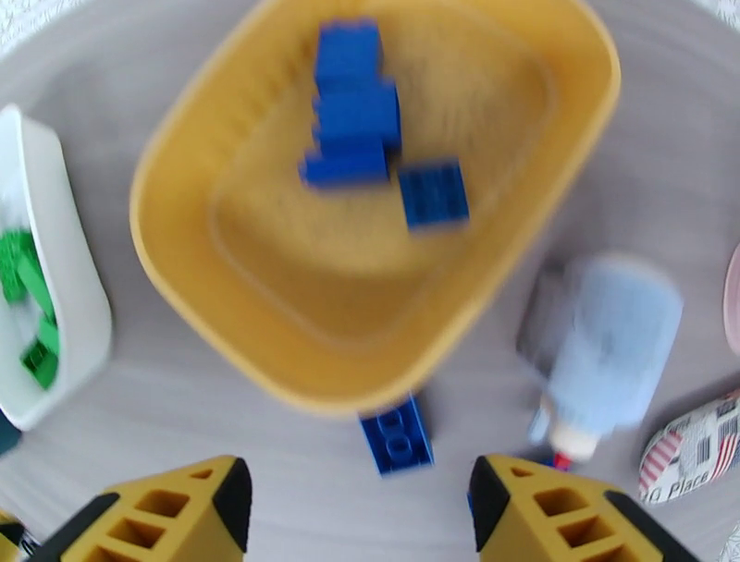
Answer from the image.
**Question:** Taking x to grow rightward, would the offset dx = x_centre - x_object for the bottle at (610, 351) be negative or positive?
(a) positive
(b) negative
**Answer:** (b) negative

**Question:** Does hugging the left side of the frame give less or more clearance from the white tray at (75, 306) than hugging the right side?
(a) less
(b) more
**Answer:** (a) less

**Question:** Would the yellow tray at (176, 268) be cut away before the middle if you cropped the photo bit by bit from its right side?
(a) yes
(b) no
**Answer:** (b) no

